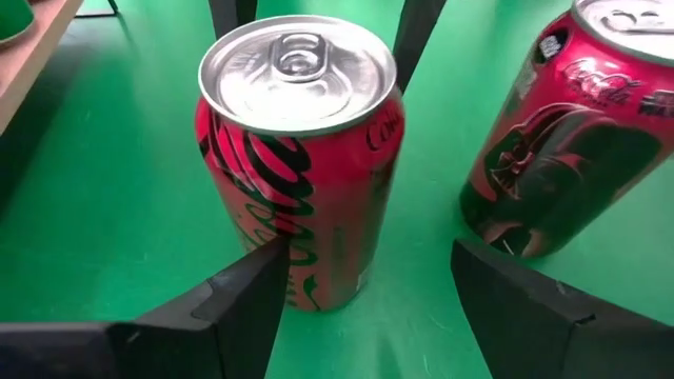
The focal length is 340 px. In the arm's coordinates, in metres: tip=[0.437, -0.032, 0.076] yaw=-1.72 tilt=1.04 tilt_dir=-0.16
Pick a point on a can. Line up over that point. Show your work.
Can: pixel (300, 117)
Going straight down, the gripper lands at: (358, 331)
Gap right in the image ≈ -0.021 m
Gap up in the image ≈ 0.013 m
Image right, in the arm's axes = (cos(yaw), sin(yaw)) = (cos(-1.72), sin(-1.72)) = (-0.149, -0.989)
Image up, in the arm's axes = (-sin(yaw), cos(yaw)) = (0.989, -0.149)
Move = gap right × image right + gap up × image up = -0.021 × (-0.149, -0.989) + 0.013 × (0.989, -0.149) = (0.016, 0.019) m
Goal = tip + move = (0.437, -0.032) + (0.016, 0.019) = (0.453, -0.013) m
Length of the move = √(0.016² + 0.019²) = 0.025 m
Lined up before the move (within 0.02 m)? 0.025 ≥ 0.02, so no
